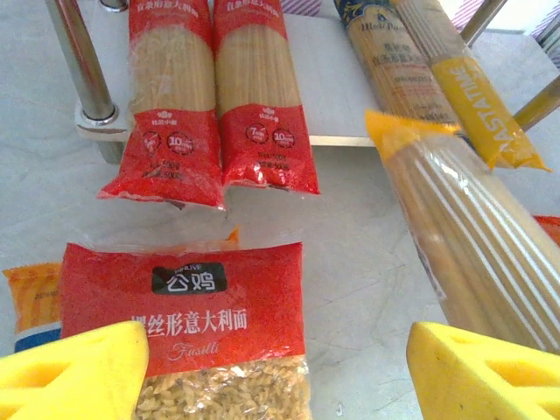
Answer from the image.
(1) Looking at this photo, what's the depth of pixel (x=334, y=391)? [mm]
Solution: 295
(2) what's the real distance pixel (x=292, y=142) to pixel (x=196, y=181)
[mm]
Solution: 94
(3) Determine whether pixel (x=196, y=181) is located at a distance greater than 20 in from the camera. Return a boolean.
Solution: false
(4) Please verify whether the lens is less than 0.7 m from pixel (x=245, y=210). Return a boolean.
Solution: true
